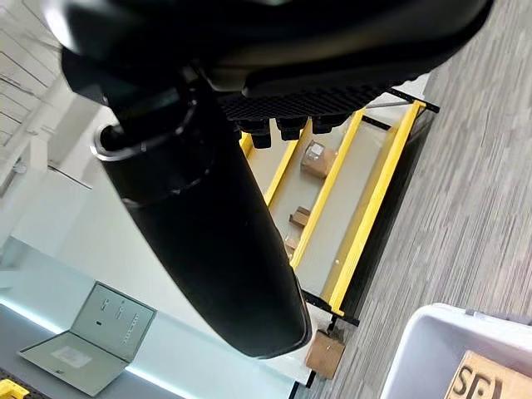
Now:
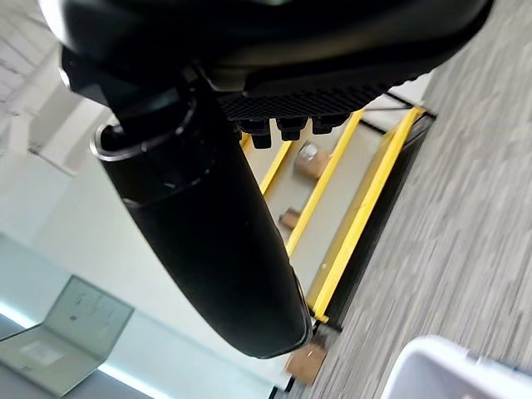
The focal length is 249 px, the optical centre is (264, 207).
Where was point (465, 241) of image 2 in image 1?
[474, 227]
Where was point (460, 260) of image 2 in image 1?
[470, 245]
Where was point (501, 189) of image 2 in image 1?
[506, 173]
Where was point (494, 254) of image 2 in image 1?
[502, 237]
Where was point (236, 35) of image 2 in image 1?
on the gripper
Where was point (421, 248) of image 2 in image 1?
[432, 237]
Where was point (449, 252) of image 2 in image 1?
[459, 238]
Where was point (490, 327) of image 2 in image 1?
[502, 306]
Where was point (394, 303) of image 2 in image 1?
[408, 293]
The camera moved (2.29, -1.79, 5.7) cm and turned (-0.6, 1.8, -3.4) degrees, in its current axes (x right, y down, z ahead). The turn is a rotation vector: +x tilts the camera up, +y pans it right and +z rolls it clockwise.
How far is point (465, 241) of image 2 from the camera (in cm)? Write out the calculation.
Match in image 1: (474, 227)
Lens distortion: small
Without the rotation = (474, 227) rotated by (0.6, -1.8, 3.4) degrees = (459, 236)
Parallax in x = 459 − 465 = -6 px, too small to triangulate
Estimated depth ≈ 106.3 cm
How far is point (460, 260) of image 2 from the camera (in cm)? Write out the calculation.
Match in image 1: (470, 245)
Lens distortion: small
Without the rotation = (470, 245) rotated by (0.6, -1.8, 3.4) degrees = (454, 253)
Parallax in y = 253 − 260 = -7 px, too small to triangulate
Estimated depth ≈ 103.9 cm
